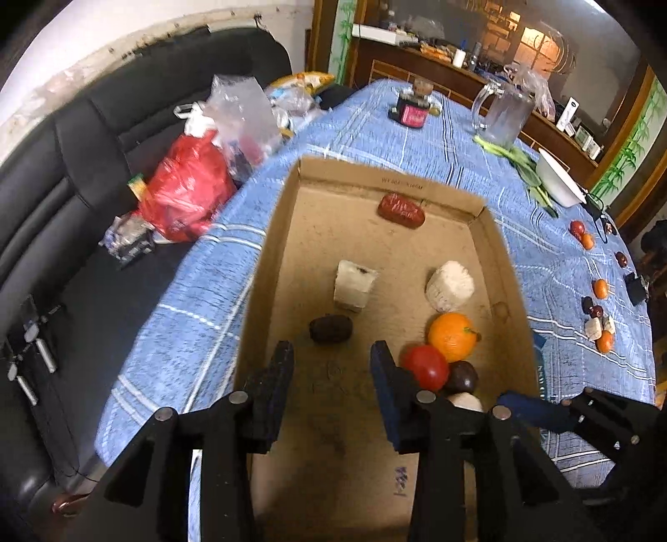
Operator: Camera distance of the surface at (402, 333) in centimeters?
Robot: 17.9 cm.
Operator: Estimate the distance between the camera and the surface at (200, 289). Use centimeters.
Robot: 17.1 cm.
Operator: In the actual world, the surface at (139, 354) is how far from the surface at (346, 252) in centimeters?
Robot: 18.2 cm.
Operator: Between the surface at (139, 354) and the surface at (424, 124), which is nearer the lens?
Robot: The surface at (139, 354).
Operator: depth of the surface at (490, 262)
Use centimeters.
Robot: 22.1 cm.
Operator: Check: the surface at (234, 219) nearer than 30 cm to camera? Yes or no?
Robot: Yes.
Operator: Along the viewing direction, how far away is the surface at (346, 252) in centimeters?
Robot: 20.7 cm.
